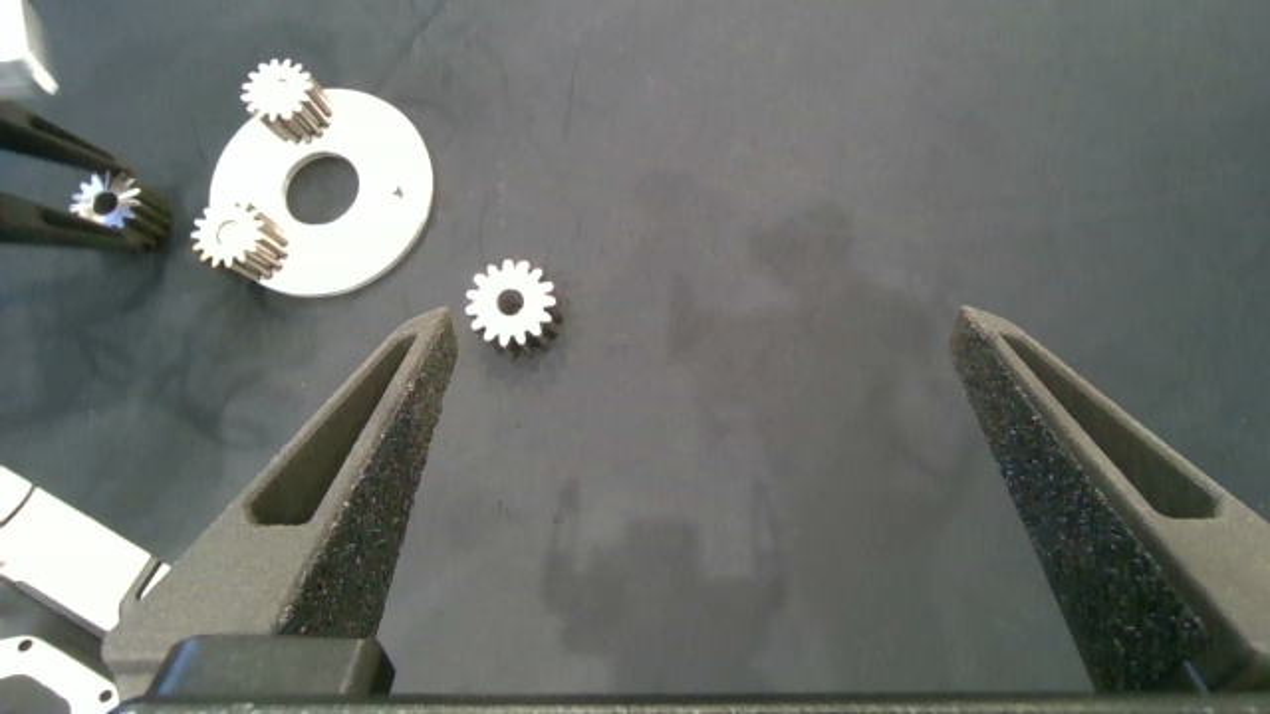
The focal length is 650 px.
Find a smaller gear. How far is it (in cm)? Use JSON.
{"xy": [241, 240], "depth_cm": 36.0}
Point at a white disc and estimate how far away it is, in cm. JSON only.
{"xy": [342, 250], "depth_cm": 38.7}
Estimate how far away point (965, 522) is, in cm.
35.6
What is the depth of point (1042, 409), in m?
0.096
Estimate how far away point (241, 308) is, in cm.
39.0
